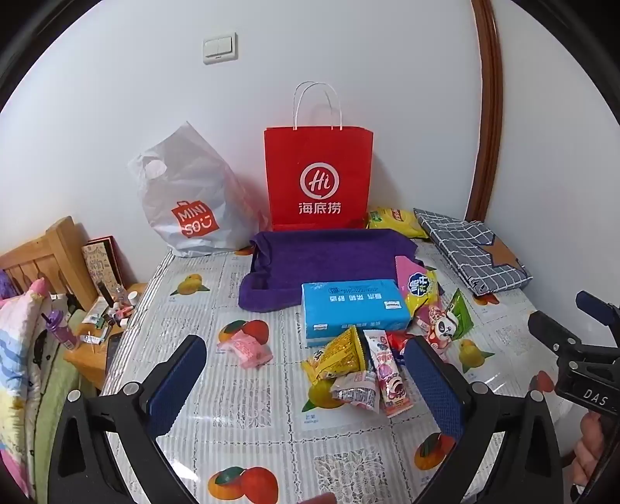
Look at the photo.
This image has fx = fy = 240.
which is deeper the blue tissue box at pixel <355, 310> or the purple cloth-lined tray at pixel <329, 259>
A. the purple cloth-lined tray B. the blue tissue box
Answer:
A.
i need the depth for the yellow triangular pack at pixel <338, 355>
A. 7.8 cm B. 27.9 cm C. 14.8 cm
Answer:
B.
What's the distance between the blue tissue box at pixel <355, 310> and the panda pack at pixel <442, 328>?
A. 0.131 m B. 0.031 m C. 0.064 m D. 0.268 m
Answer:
A.
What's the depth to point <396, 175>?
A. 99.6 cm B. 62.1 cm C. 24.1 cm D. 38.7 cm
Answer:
B.
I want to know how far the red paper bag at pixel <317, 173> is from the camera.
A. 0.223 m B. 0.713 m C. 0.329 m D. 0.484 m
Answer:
D.
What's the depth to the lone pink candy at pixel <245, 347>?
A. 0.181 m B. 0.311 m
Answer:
B.
